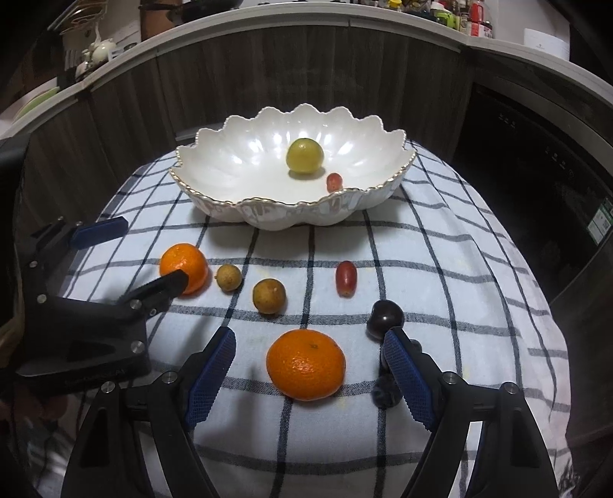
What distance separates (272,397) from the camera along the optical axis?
0.135 m

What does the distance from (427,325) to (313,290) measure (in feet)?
0.312

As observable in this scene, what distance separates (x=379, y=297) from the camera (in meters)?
0.183

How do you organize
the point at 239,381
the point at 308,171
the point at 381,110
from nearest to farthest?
the point at 239,381
the point at 308,171
the point at 381,110

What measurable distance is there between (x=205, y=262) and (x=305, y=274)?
0.282 feet

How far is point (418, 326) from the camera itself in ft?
0.536

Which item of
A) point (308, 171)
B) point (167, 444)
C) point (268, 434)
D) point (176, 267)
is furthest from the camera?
point (308, 171)

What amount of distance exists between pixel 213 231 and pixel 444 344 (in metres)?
0.241

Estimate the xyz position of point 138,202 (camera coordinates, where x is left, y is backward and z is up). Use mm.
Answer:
(257, -279, 94)

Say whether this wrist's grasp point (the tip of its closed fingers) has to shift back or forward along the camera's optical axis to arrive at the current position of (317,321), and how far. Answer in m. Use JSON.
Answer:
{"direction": "forward", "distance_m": 0.042}

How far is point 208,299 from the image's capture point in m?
0.184

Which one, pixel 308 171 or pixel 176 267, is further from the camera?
pixel 308 171

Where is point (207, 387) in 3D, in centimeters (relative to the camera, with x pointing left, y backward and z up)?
(4.0, -7.7, -4.8)

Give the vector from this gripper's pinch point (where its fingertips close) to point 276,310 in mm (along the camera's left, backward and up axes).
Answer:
(25, -38, 4)

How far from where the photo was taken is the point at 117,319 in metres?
0.084

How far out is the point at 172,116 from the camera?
1.897 ft

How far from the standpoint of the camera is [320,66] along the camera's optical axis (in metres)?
0.495

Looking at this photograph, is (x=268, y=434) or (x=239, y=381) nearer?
(x=268, y=434)

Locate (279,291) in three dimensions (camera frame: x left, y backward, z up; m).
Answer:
(0.022, -0.166, -0.019)

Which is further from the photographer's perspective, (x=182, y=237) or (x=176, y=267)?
(x=182, y=237)

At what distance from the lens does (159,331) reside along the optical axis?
0.530ft

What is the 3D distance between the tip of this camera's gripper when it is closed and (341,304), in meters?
0.056

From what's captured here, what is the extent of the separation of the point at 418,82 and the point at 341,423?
0.816 m

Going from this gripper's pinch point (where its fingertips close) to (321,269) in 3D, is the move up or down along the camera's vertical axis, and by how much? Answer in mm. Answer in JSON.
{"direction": "up", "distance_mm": 32}

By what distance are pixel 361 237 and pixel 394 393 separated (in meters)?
0.147

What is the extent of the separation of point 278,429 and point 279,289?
97 millimetres

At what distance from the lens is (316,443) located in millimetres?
114
